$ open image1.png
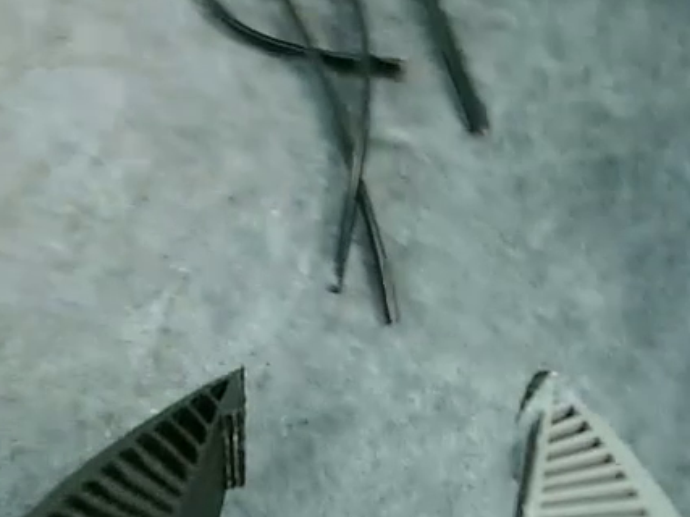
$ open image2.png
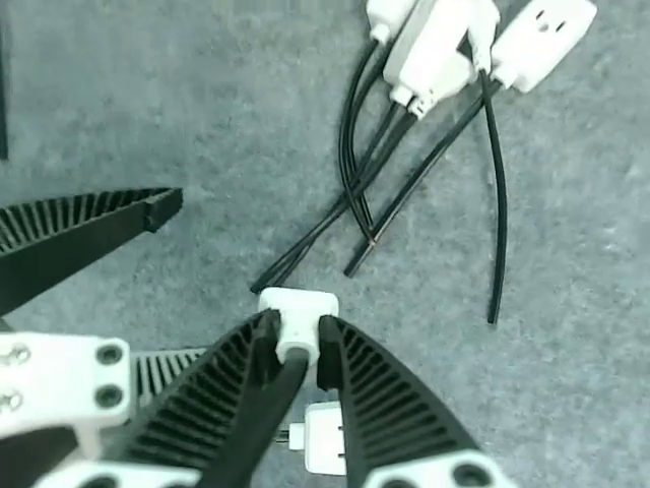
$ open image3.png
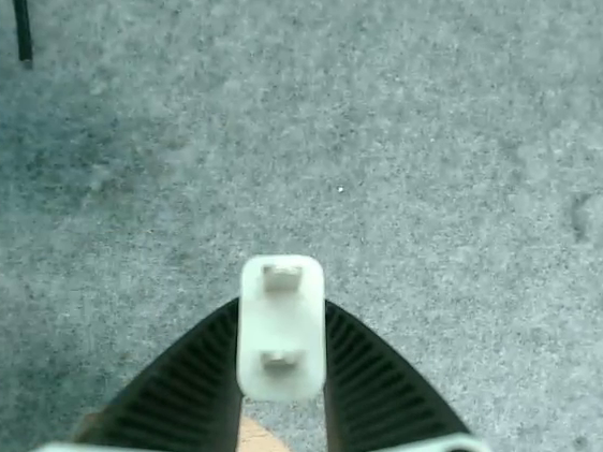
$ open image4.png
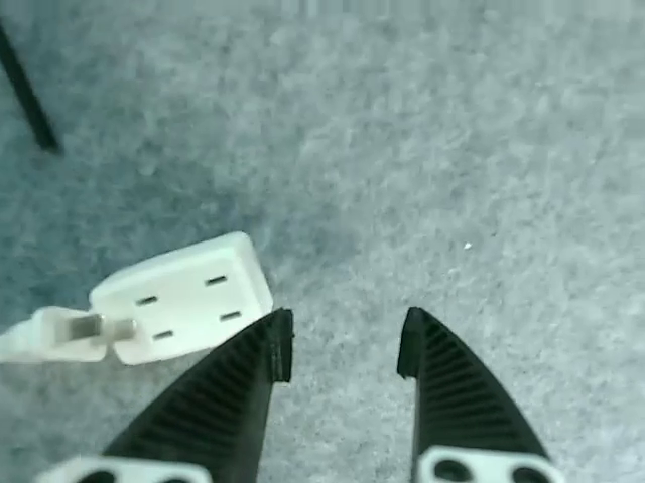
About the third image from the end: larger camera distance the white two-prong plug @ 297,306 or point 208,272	point 208,272
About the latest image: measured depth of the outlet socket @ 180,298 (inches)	5
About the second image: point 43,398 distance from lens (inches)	3
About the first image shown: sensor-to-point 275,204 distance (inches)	8
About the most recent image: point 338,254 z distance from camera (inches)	6
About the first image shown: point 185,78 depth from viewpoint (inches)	9
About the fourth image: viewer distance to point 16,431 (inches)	6
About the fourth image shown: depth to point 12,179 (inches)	6
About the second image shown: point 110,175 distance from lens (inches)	11
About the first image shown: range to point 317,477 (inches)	8
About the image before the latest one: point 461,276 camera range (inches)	9
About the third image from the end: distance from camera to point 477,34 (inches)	9
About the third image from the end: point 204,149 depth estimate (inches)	11
